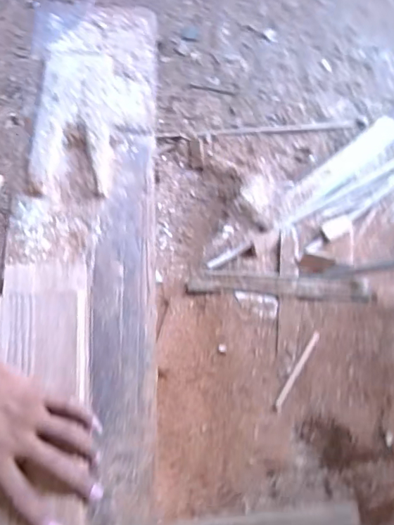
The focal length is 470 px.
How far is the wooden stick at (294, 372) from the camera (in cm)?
99.7
